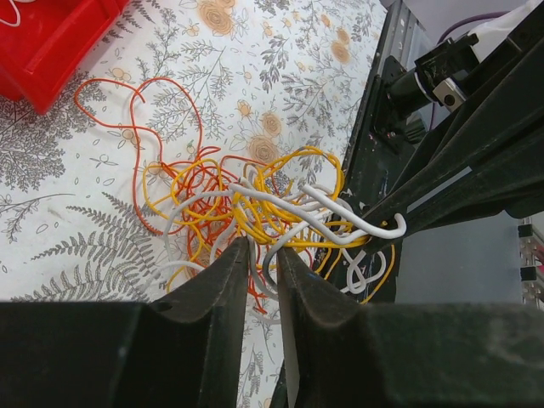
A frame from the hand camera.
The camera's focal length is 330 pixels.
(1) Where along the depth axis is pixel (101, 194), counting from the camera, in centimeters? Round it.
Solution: 27cm
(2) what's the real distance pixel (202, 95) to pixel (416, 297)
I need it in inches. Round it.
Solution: 15in
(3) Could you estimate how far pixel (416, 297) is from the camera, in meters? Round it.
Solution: 0.47m
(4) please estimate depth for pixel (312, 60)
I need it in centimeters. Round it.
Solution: 47cm
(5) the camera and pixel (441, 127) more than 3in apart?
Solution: yes
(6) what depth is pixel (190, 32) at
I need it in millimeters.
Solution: 362mm
